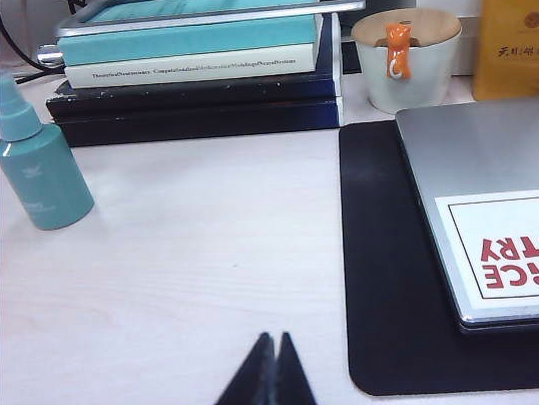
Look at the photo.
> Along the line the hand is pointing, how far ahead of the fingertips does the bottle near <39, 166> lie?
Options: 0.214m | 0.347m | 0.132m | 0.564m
0.214m
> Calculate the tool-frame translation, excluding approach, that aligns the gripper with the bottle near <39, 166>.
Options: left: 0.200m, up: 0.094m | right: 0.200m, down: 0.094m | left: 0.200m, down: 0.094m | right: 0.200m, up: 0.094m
left: 0.200m, down: 0.094m
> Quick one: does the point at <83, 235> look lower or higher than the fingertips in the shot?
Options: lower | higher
higher
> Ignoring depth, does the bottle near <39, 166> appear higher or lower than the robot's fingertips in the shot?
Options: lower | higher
higher
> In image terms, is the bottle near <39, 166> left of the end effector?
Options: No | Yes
Yes
